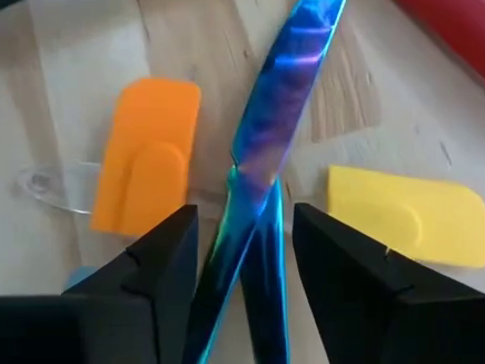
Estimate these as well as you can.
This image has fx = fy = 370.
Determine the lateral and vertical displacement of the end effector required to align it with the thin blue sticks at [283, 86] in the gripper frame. Shift 1.1 centimetres right and 3.6 centimetres up.
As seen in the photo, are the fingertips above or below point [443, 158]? The fingertips appear below point [443, 158] in the photo.
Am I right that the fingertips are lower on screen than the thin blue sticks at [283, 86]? Yes.
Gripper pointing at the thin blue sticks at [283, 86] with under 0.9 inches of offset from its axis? No
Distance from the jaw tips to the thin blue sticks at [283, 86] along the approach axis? 3.5 centimetres from the fingertips.
